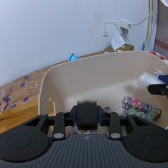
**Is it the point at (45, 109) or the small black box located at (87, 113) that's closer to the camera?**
small black box located at (87, 113)

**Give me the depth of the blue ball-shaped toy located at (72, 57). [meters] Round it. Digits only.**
0.36

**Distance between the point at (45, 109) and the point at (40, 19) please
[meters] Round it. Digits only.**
0.39

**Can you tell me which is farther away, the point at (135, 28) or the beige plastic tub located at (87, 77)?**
point at (135, 28)

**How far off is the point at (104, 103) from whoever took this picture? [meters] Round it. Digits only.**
0.26

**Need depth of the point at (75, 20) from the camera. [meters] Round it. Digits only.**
0.38

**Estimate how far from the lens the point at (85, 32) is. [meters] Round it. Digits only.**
0.43

